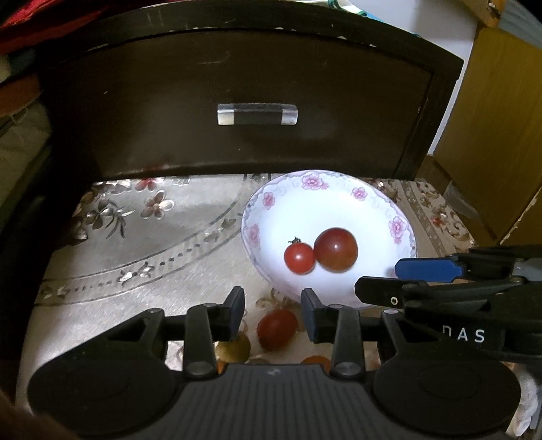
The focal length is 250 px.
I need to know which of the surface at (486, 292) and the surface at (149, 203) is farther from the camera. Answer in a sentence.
My answer is the surface at (149, 203).
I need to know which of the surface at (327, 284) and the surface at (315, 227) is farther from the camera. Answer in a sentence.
My answer is the surface at (315, 227).
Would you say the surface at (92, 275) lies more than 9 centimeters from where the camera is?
yes
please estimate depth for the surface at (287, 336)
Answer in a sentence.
The surface at (287, 336) sits about 18.5 centimeters away.
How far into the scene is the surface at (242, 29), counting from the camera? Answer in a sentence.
Its depth is about 18.5 centimeters.
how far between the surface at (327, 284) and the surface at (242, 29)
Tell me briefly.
Best guess: 26.5 centimeters.
